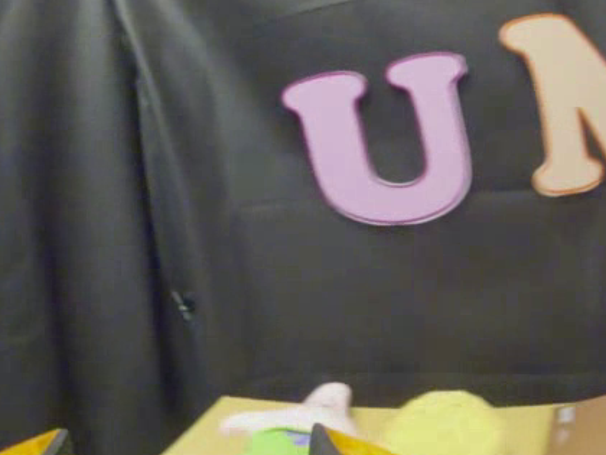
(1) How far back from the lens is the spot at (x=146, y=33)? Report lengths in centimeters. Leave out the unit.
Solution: 86.3
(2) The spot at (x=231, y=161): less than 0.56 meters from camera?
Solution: No
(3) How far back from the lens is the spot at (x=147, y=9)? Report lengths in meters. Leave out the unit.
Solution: 0.869
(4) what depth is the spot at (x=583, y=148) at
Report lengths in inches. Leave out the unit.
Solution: 25.5
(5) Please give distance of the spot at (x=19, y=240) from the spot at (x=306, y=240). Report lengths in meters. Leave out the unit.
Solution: 0.497
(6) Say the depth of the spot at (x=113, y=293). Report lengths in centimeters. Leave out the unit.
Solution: 77.6
